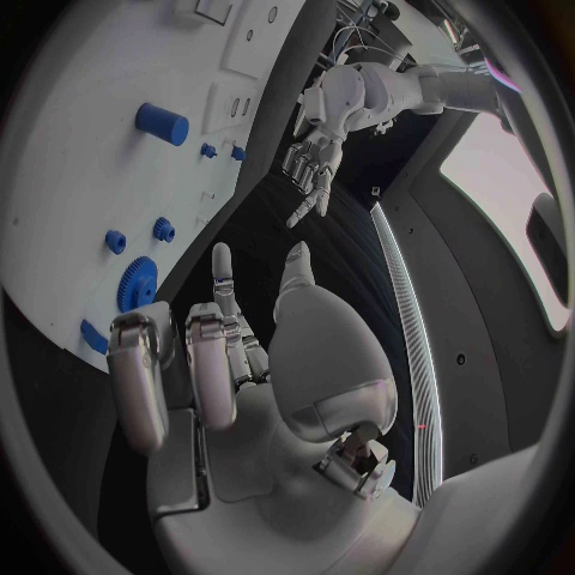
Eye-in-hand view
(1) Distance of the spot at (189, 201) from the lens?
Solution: 0.195 m
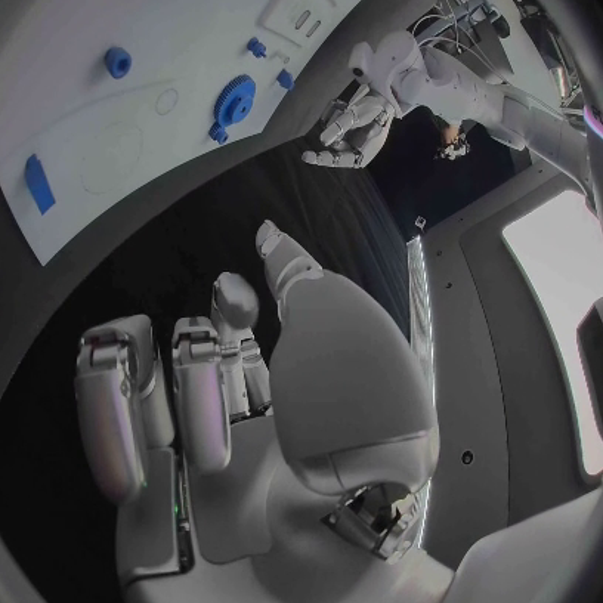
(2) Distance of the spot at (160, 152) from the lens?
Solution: 0.163 m
